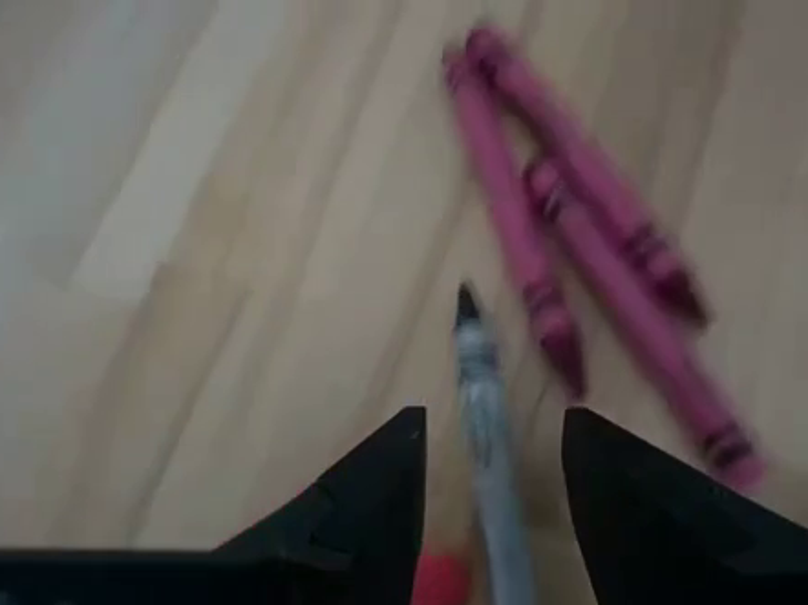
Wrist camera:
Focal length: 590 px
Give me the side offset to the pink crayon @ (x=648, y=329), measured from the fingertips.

3 centimetres to the right

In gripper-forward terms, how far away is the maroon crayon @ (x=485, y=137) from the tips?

approximately 4 centimetres

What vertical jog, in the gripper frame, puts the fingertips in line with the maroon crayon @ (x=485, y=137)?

5 centimetres up

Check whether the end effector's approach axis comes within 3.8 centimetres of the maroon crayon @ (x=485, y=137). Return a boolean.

false

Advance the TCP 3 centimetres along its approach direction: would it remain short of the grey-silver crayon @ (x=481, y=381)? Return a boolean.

false

